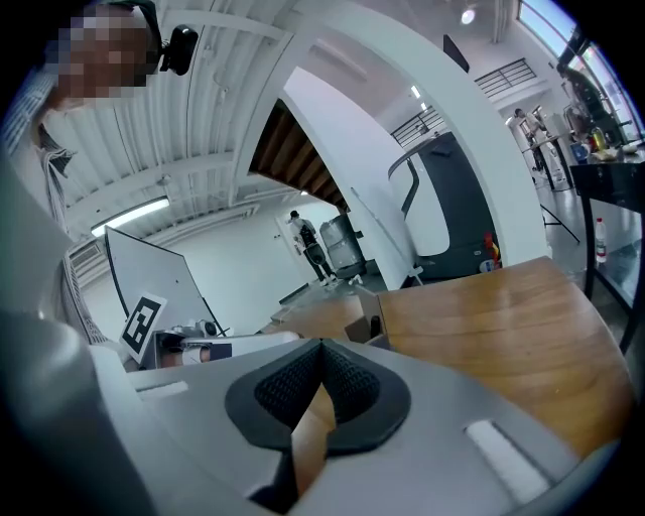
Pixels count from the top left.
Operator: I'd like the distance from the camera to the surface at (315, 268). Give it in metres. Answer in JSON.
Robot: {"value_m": 3.07}
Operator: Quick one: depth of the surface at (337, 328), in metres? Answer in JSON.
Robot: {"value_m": 0.47}
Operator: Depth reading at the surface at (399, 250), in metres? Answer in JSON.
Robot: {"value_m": 1.05}
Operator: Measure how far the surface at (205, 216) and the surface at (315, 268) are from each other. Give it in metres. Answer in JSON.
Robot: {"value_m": 2.54}
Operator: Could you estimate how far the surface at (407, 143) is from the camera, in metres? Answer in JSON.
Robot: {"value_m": 4.23}
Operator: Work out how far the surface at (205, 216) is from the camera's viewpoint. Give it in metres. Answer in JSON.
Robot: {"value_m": 2.60}
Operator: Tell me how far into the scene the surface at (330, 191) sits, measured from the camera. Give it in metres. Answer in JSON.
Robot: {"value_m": 2.82}
